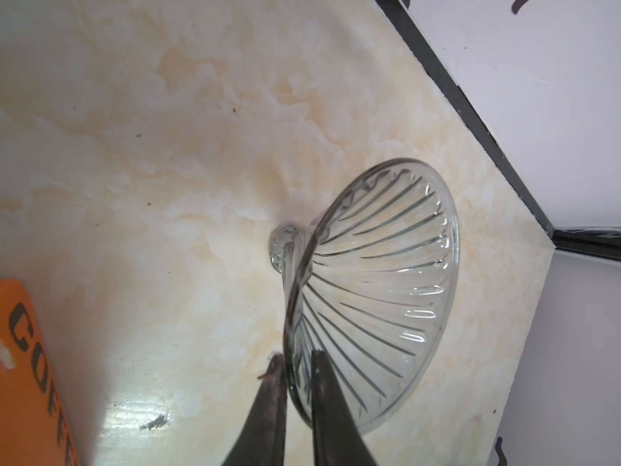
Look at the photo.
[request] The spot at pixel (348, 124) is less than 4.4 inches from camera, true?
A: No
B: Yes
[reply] A
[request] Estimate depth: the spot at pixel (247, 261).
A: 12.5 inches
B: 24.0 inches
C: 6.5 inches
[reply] C
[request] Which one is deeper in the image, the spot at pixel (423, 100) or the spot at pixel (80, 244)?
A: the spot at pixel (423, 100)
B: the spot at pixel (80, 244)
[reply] A
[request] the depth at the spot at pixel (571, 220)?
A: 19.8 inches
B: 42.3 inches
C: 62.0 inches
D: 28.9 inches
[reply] A
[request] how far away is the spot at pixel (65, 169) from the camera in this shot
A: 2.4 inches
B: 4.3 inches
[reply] B
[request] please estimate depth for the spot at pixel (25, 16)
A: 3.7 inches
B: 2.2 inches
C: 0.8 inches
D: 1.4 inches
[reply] A
